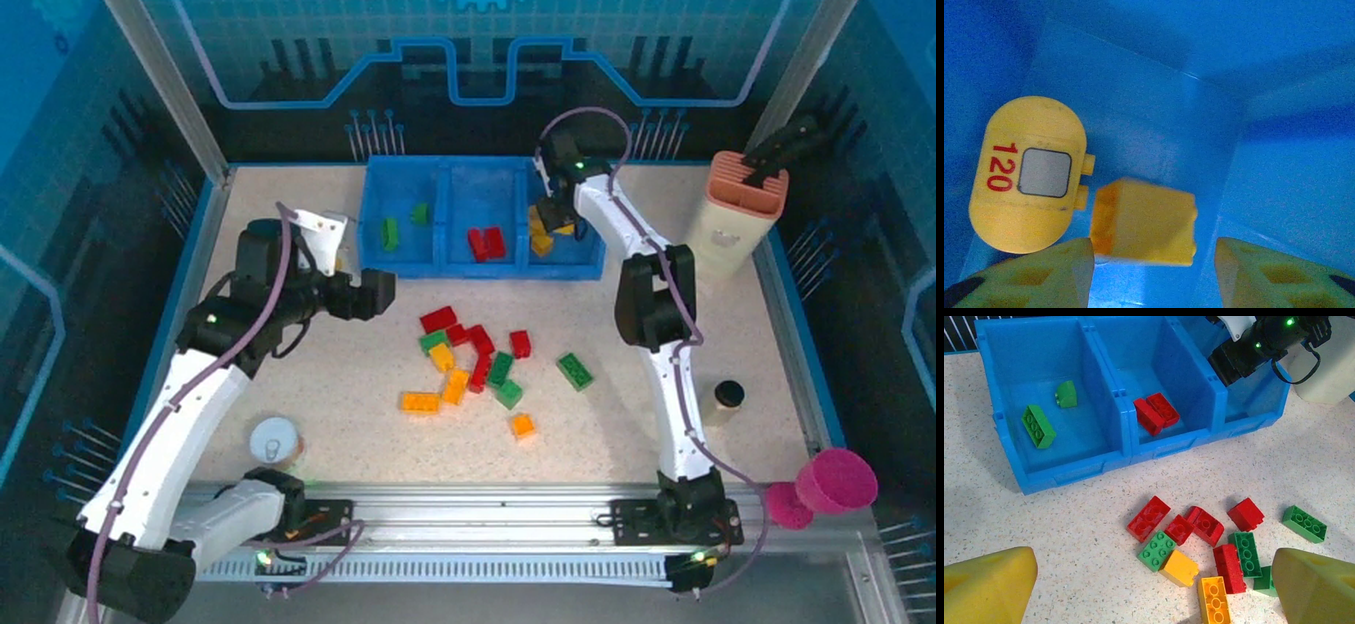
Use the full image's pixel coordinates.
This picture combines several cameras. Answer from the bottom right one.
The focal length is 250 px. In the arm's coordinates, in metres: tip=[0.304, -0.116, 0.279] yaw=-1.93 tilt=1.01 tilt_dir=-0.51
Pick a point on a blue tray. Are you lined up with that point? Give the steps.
Blue tray: pixel (1072, 473)
Spot straight below the gripper: (1106, 595)
Gap right in the picture ≈ -0.062 m
Gap up in the picture ≈ 0.145 m
Picture right, in the arm's axes = (cos(yaw), sin(yaw)) = (cos(-1.93), sin(-1.93)) = (-0.352, -0.936)
Picture up, in the arm's axes = (-sin(yaw), cos(yaw)) = (0.936, -0.352)
Move = gap right · picture right + gap up · picture up = -0.062 · (-0.352, -0.936) + 0.145 · (0.936, -0.352) = (0.158, 0.007) m
New position = tip + move = (0.304, -0.116) + (0.158, 0.007) = (0.462, -0.109) m
Length of the move = √(0.158² + 0.007²) = 0.158 m
Lined up (within 0.02 m)? 0.158 ≥ 0.02, so no
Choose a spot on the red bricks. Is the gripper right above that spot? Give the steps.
Red bricks: pixel (1156, 413)
Spot straight below the gripper: (1106, 595)
Gap right in the picture ≈ 0.056 m
Gap up in the picture ≈ 0.280 m
Picture right, in the arm's axes = (cos(yaw), sin(yaw)) = (cos(-1.93), sin(-1.93)) = (-0.352, -0.936)
Picture up, in the arm's axes = (-sin(yaw), cos(yaw)) = (0.936, -0.352)
Move = gap right · picture right + gap up · picture up = 0.056 · (-0.352, -0.936) + 0.280 · (0.936, -0.352) = (0.242, -0.151) m
New position = tip + move = (0.304, -0.116) + (0.242, -0.151) = (0.546, -0.267) m
Length of the move = √(0.242² + (-0.151)²) = 0.285 m
Lined up (within 0.02 m)? 0.285 ≥ 0.02, so no
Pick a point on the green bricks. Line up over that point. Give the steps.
Green bricks: pixel (1039, 426)
Spot straight below the gripper: (1106, 595)
Gap right in the picture ≈ -0.124 m
Gap up in the picture ≈ 0.226 m
Picture right, in the arm's axes = (cos(yaw), sin(yaw)) = (cos(-1.93), sin(-1.93)) = (-0.352, -0.936)
Picture up, in the arm's axes = (-sin(yaw), cos(yaw)) = (0.936, -0.352)
Move = gap right · picture right + gap up · picture up = -0.124 · (-0.352, -0.936) + 0.226 · (0.936, -0.352) = (0.255, 0.037) m
New position = tip + move = (0.304, -0.116) + (0.255, 0.037) = (0.559, -0.079) m
Length of the move = √(0.255² + 0.037²) = 0.258 m
Already lined up (within 0.02 m)? 0.258 ≥ 0.02, so no
